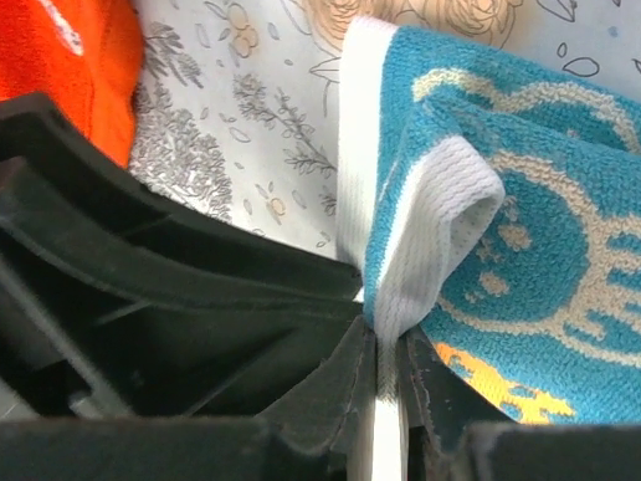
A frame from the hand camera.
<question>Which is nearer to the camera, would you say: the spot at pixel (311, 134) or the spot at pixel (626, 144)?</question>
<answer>The spot at pixel (626, 144).</answer>
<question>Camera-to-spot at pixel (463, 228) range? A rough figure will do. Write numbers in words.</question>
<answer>One hundred twenty-six millimetres.</answer>
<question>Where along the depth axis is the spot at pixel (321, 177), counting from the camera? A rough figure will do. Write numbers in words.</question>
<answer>Two hundred four millimetres.</answer>
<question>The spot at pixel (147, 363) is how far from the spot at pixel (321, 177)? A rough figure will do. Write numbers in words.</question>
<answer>Ninety millimetres.</answer>
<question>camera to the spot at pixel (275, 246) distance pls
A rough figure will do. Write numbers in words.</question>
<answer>One hundred eighty-seven millimetres.</answer>
